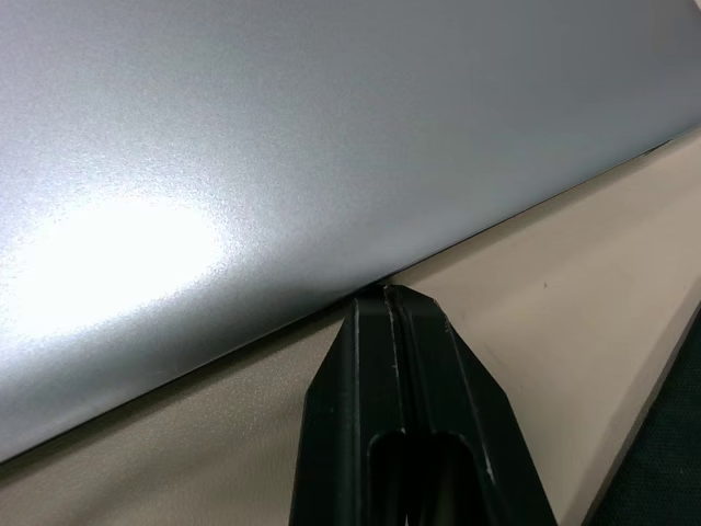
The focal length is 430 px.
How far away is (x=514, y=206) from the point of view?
106mm

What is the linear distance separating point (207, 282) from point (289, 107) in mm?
37

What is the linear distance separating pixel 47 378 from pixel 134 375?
0.013 meters

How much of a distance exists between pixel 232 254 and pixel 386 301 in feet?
0.095

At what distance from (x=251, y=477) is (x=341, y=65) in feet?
0.278

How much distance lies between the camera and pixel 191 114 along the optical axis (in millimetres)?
80

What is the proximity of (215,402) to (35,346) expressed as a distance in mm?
32

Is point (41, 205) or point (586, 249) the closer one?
point (41, 205)

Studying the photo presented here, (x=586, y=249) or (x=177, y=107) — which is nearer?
(x=177, y=107)

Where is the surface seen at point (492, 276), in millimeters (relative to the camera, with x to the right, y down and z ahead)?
(35, 4, 106)

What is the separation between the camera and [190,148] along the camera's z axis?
0.258 ft

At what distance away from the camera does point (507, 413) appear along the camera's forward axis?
0.203ft

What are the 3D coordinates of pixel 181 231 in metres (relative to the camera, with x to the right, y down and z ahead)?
(-0.030, -0.005, 0.076)

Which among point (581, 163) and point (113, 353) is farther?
point (581, 163)

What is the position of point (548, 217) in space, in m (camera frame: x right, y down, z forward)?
(0.052, -0.012, 0.112)

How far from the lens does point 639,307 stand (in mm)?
120

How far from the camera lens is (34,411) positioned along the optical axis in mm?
70

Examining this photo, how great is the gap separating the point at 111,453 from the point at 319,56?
86 mm

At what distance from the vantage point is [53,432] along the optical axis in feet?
0.243

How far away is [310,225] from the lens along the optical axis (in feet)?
0.270

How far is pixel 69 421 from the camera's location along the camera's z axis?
0.246 feet
